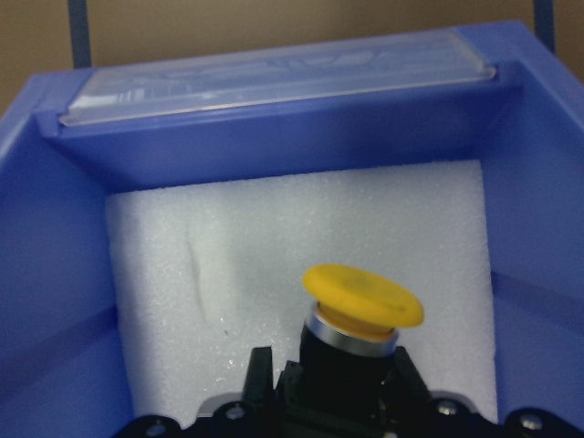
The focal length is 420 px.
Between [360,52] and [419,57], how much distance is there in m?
0.022

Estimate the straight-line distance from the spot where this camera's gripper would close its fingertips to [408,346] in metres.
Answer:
0.049

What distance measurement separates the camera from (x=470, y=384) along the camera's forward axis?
7.48 inches

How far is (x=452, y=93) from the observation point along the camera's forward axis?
0.498 ft

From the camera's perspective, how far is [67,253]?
165mm

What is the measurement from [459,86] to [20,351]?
17.3cm

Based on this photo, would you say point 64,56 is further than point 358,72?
Yes

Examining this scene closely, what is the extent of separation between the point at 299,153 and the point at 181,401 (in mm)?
124

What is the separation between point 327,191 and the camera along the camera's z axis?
19.2cm

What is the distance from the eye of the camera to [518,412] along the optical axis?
0.107 m

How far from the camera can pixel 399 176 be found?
0.626 feet

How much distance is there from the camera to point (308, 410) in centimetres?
12.0

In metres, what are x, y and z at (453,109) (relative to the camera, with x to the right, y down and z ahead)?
(0.060, -0.042, 0.159)

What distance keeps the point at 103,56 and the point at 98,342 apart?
0.144 metres

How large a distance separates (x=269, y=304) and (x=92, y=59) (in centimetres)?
15.6

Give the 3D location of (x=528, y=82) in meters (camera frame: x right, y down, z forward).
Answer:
(0.080, -0.047, 0.144)

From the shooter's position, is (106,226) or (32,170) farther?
(106,226)

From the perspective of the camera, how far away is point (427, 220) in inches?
7.48

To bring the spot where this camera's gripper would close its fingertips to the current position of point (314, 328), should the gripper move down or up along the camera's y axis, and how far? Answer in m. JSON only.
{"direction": "up", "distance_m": 0.025}

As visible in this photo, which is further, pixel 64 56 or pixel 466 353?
pixel 64 56

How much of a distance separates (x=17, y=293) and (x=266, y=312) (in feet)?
0.317

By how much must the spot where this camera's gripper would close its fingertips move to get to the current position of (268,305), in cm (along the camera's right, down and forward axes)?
(-2.4, -1.9, 3.2)

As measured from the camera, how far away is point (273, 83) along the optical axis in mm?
155

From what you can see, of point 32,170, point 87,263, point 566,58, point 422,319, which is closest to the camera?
point 422,319

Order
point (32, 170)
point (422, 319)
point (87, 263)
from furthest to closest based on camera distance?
1. point (87, 263)
2. point (32, 170)
3. point (422, 319)

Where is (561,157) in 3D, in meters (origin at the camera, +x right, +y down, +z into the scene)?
(0.083, -0.020, 0.131)

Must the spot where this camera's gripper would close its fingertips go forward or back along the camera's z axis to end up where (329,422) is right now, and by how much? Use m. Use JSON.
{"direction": "back", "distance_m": 0.043}
